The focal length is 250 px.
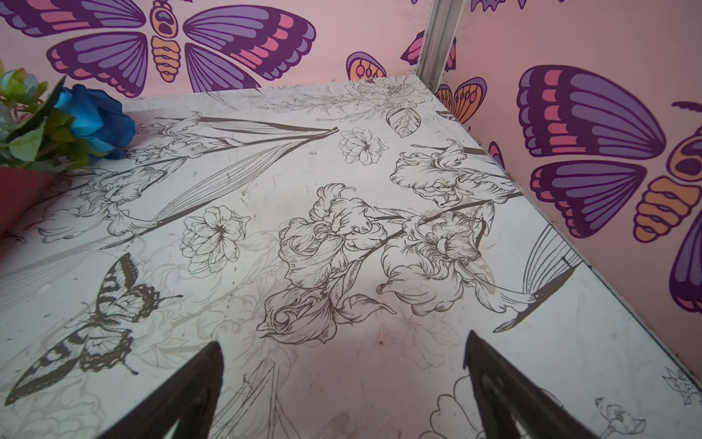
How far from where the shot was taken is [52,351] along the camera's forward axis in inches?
6.02

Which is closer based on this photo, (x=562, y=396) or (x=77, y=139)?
(x=562, y=396)

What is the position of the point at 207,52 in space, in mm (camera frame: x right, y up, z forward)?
(-195, 215, 352)

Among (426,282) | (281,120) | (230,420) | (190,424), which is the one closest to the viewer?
(190,424)

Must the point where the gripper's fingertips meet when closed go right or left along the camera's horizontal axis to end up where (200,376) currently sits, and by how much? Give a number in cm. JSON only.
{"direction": "left", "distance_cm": 4.5}

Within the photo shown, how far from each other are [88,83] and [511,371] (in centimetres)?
53.1

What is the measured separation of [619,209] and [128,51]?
584mm

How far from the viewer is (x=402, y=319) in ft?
0.56

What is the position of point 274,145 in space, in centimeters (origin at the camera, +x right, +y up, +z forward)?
(-8.0, 7.3, 28.4)

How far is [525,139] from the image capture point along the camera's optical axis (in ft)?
0.99

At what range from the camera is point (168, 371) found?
5.86 inches

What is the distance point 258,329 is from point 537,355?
0.18 meters

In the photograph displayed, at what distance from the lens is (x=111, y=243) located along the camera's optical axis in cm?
20.0

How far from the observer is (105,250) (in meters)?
0.20

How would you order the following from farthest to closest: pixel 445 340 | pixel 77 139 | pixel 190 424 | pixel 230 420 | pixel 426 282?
pixel 77 139 > pixel 426 282 > pixel 445 340 > pixel 230 420 > pixel 190 424

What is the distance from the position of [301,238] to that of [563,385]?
19.7 centimetres

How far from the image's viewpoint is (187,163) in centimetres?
26.1

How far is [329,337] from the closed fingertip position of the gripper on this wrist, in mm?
74

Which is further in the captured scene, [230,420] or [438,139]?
[438,139]

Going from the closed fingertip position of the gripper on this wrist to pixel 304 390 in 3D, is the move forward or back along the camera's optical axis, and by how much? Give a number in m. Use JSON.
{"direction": "forward", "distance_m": 0.051}

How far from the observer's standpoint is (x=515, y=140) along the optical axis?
0.32 metres

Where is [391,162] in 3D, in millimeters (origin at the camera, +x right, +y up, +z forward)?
(52, 53, 272)

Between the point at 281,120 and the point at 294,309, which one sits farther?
the point at 281,120

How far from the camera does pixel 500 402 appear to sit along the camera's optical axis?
0.08 m

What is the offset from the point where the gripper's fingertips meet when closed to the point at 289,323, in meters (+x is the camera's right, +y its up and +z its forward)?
(-0.036, -0.019, 0.073)

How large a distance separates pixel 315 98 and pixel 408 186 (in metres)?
0.19

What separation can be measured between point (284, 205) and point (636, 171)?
1.006ft
